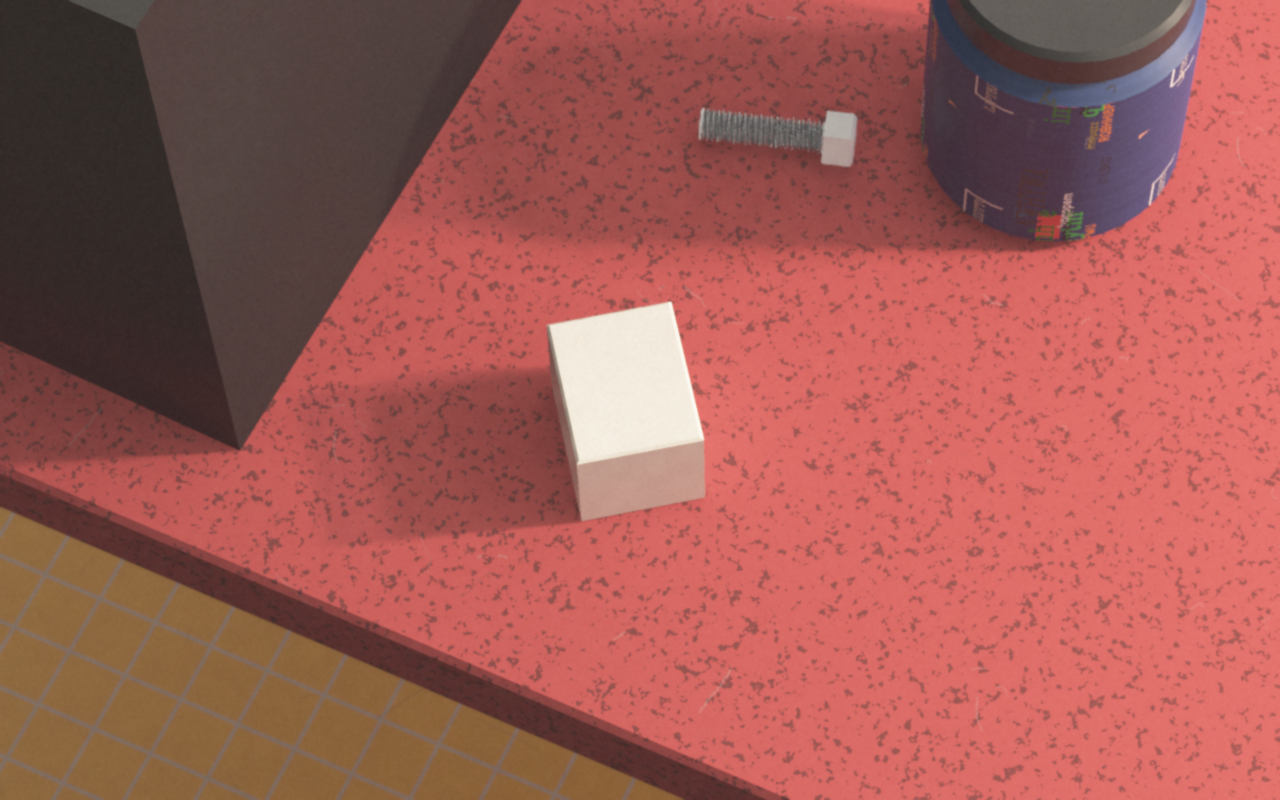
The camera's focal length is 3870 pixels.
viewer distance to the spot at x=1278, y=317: 113.2 cm
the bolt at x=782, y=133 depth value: 115.4 cm
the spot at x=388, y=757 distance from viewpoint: 186.5 cm
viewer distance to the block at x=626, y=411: 108.1 cm
